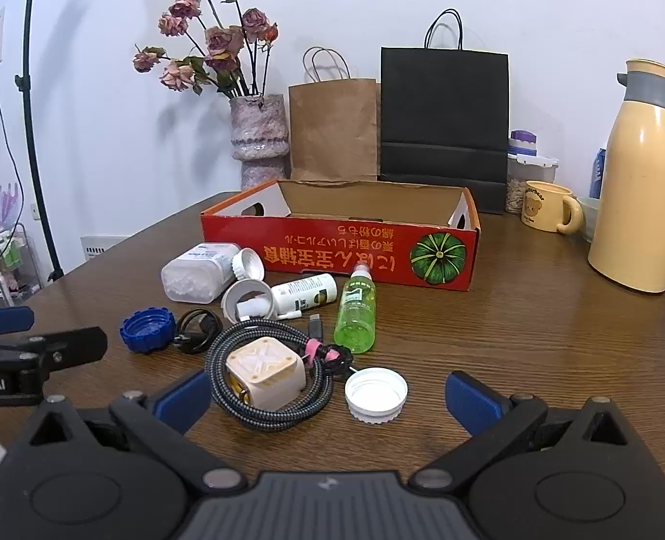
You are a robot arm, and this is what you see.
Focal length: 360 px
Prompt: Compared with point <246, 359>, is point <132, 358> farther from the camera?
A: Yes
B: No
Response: A: Yes

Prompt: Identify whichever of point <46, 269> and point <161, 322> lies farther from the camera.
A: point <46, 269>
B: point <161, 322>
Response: A: point <46, 269>

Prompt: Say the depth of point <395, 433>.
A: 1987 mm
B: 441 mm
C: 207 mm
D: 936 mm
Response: C: 207 mm

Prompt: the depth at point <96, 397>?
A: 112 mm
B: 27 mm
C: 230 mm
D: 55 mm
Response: C: 230 mm

